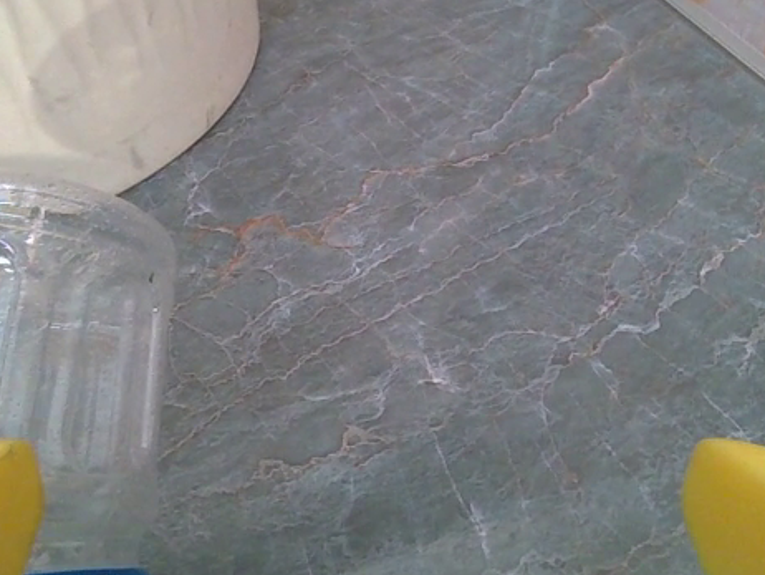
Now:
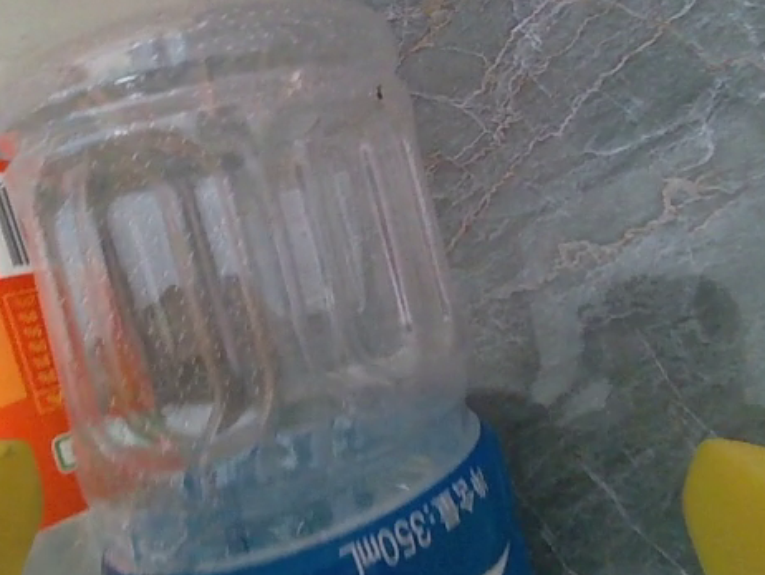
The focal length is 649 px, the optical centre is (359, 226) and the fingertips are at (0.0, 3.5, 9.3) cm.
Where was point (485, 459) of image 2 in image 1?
out of view
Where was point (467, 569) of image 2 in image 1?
out of view
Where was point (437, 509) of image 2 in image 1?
out of view
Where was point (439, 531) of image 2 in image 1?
out of view
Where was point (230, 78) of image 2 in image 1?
[55, 224]
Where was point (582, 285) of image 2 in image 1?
[268, 495]
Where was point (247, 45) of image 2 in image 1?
[75, 210]
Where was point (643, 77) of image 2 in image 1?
[349, 353]
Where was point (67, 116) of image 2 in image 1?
out of view
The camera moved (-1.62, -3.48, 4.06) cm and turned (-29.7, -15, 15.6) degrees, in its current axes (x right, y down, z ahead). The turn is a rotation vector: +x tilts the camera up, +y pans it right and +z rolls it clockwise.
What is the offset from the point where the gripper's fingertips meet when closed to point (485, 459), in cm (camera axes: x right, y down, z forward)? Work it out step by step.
Same point in image 1: out of view, so can't triangulate
Estimated depth ≈ 10.0 cm
Right of the camera = (x - centre x) * depth / focal length = (485 - 359) * 10.0 / 649 = 1.9 cm
Down from the camera = (y - centre y) * depth / focal length = (459 - 226) * 10.0 / 649 = 3.6 cm
From the fingertips = (right, down, depth) - fingertips = (1.9, 3.6, 10.0) - (0.0, 3.5, 9.3) = (1.9, 0.1, 0.7) cm
Between the fingers? maybe
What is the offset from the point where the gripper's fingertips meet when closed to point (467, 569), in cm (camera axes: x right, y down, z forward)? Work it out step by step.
Same point in image 1: out of view, so can't triangulate
Estimated depth ≈ 8.8 cm
Right of the camera = (x - centre x) * depth / focal length = (467 - 359) * 8.8 / 649 = 1.5 cm
Down from the camera = (y - centre y) * depth / focal length = (569 - 226) * 8.8 / 649 = 4.7 cm
From the fingertips = (right, down, depth) - fingertips = (1.5, 4.7, 8.8) - (0.0, 3.5, 9.3) = (1.5, 1.2, -0.5) cm
Between the fingers? yes
